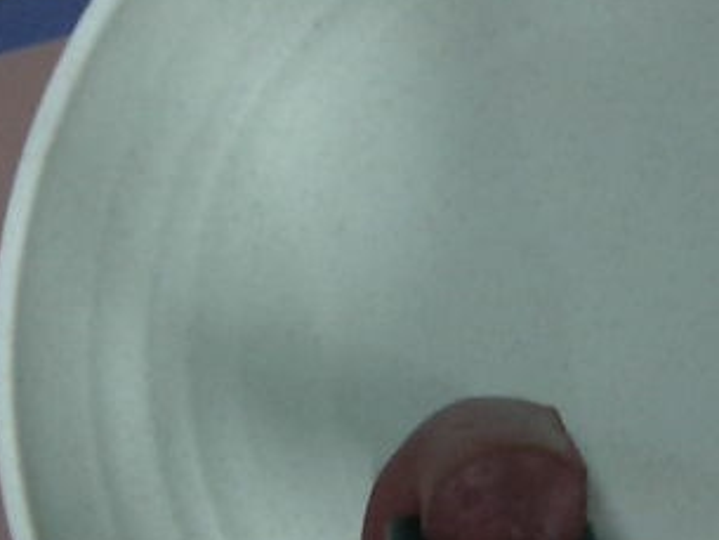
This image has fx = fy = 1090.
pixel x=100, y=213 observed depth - 0.16 metres
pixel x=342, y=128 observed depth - 0.17 metres
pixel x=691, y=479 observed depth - 0.17 metres
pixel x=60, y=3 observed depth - 0.18 metres
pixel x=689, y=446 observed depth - 0.17 metres
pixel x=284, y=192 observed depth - 0.17 metres
